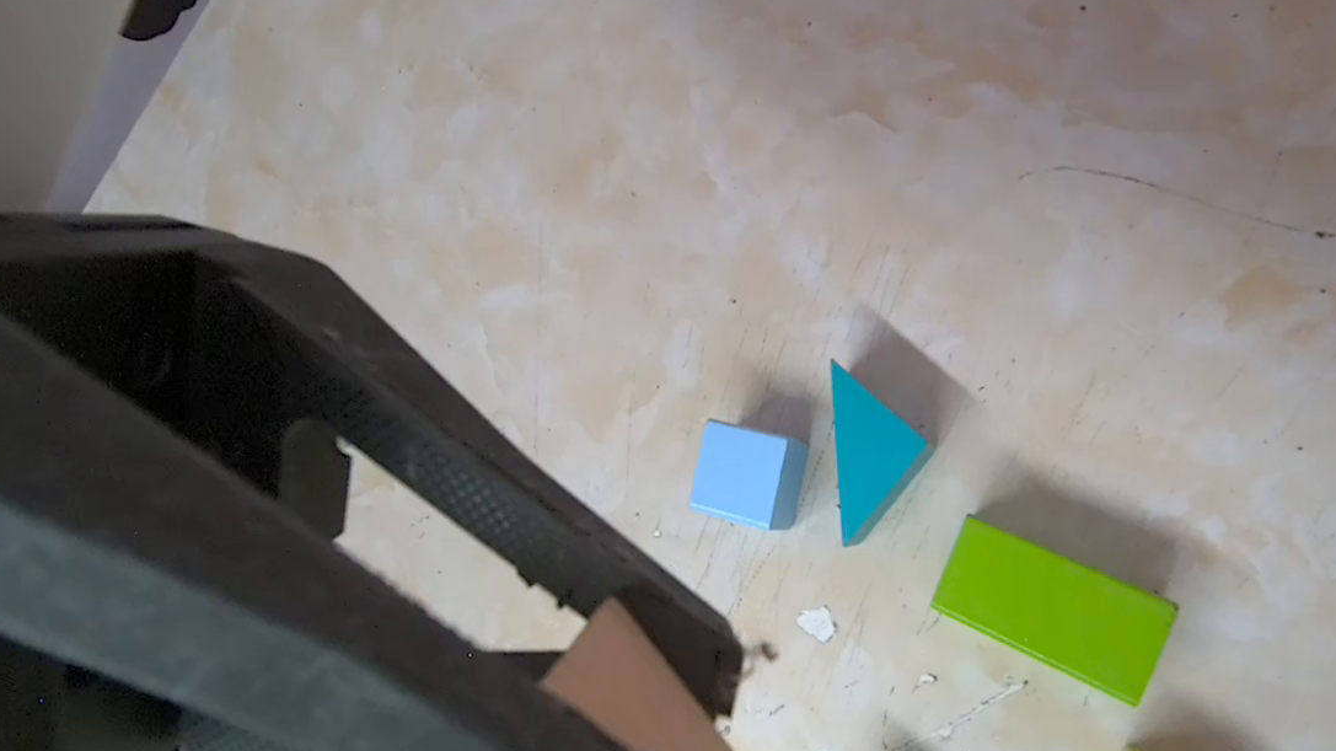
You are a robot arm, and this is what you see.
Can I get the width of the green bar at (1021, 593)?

3 centimeters

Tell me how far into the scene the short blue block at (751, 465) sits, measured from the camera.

28 centimeters

